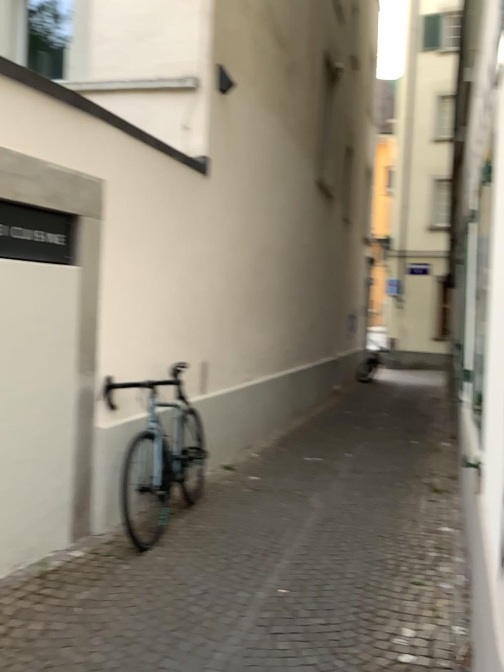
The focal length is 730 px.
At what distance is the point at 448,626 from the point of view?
10.9 feet

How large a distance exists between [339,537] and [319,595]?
3.07 ft

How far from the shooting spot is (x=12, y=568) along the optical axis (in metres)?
3.72

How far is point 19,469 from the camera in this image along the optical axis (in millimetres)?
3761

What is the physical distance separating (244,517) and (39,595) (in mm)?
1793

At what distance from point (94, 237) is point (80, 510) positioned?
1.61 meters

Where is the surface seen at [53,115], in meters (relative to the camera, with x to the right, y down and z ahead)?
(-1.06, -1.17, 3.85)

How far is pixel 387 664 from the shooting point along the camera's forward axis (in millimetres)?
2993

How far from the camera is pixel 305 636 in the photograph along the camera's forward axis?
3250 mm

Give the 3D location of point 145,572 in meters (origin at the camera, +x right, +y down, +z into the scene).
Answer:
(-0.56, 1.24, 3.87)

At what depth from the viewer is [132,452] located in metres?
4.84

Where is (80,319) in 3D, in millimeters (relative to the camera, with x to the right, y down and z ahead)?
(-994, -94, 4223)

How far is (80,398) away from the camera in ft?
14.0

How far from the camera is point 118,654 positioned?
9.81 ft

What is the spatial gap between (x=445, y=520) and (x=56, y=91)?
11.8 feet

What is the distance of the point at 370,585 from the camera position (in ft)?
12.6
